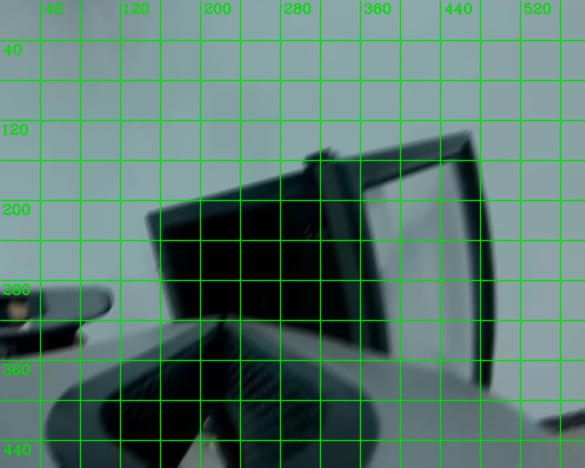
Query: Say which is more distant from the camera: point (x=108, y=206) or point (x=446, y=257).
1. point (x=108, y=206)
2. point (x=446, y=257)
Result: 1. point (x=108, y=206)
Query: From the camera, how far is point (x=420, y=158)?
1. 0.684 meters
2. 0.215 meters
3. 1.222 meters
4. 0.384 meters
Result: 4. 0.384 meters
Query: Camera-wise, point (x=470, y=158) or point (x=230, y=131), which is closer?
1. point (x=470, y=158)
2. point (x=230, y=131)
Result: 1. point (x=470, y=158)
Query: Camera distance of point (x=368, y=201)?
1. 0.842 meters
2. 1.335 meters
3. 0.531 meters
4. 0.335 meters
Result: 4. 0.335 meters
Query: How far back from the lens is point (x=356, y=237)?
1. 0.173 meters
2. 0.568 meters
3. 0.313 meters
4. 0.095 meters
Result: 3. 0.313 meters
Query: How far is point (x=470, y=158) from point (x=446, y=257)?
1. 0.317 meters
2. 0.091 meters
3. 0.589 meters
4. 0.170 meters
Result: 1. 0.317 meters
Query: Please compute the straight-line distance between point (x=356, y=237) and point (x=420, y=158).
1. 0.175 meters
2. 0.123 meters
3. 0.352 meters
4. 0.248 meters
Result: 1. 0.175 meters
